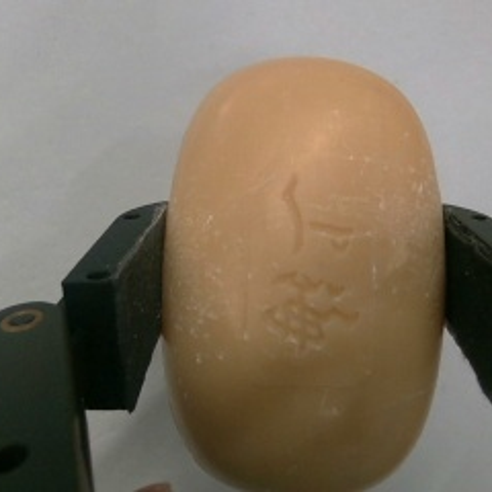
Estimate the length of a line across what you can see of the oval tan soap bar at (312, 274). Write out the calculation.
True size ≈ 5.8 cm
Edge pixels: (165, 274), (443, 274)
Apparent size = 443 − 165 = 278 px
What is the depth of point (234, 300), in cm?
8.2
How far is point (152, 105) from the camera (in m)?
0.147
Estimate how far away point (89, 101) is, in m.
0.145
